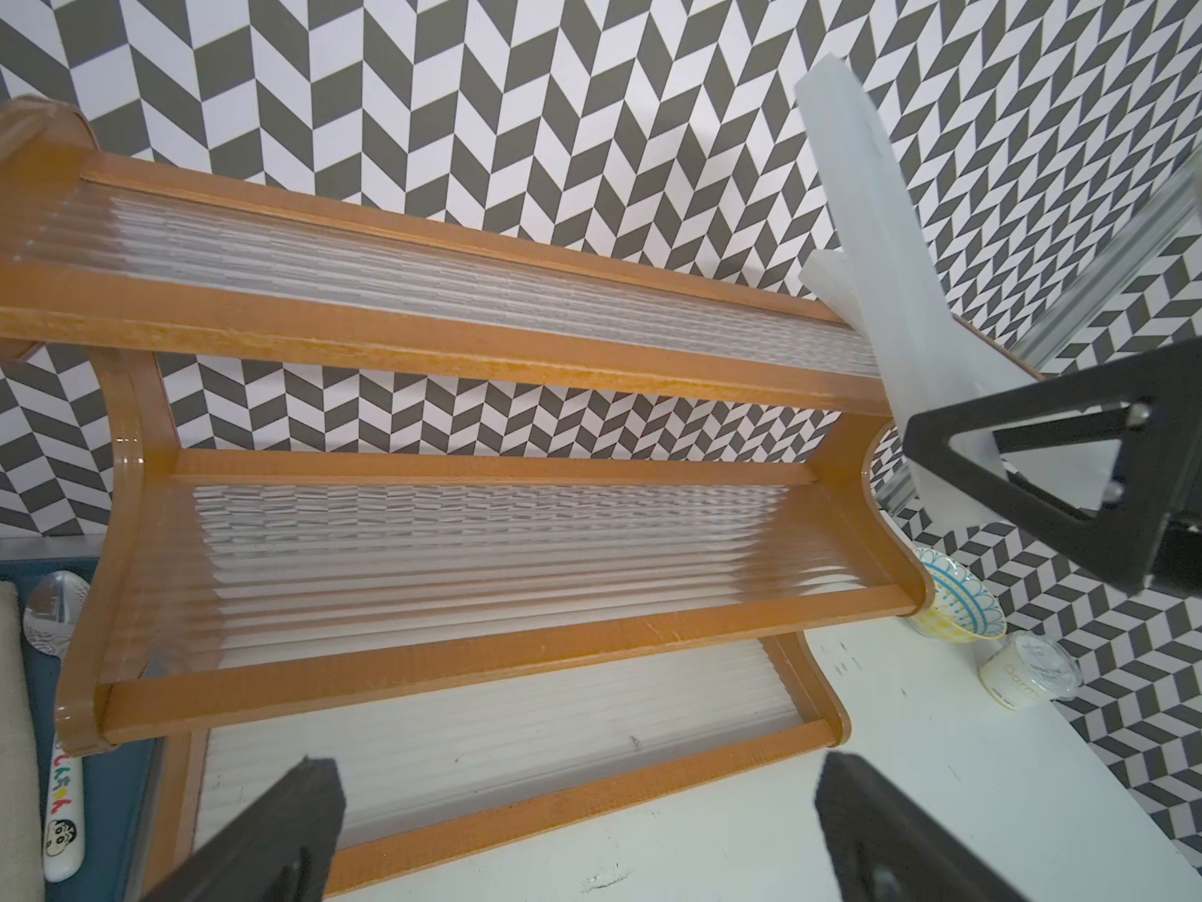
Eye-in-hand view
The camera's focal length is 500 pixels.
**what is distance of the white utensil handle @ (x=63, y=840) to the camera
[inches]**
It's roughly 10.3 in from the lens.

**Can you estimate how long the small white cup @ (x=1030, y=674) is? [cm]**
Probably 8.6 cm.

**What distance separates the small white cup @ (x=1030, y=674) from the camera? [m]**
I'd say 0.529 m.

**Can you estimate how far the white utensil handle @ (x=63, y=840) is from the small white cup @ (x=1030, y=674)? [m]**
Around 0.801 m.

